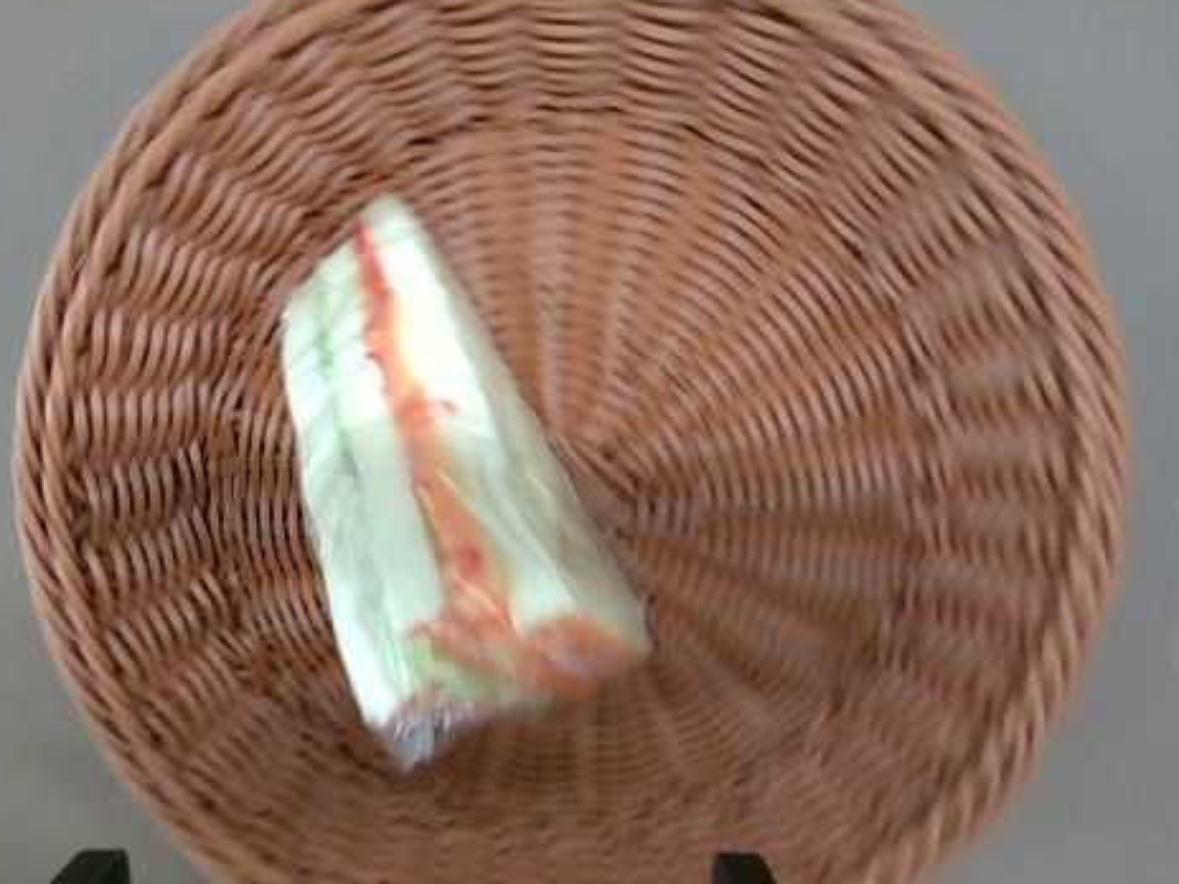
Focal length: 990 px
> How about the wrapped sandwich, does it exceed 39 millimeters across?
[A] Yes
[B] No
A
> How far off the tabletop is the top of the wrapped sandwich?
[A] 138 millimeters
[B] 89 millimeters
A
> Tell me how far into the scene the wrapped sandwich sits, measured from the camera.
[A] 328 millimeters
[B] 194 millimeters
B
